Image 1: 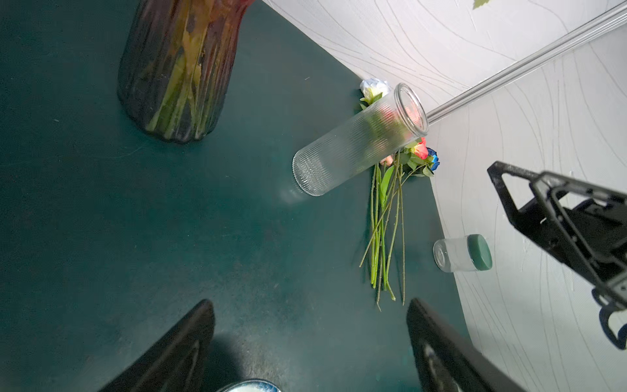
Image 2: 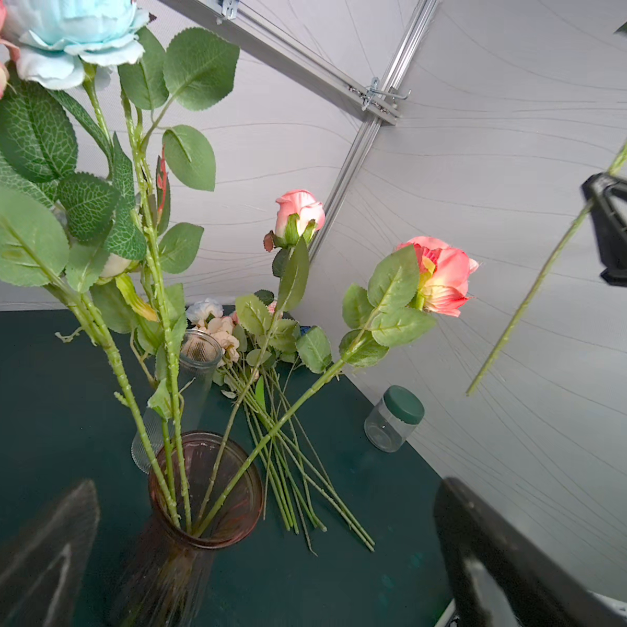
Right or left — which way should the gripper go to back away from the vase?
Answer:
Right
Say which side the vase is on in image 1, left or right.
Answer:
Left
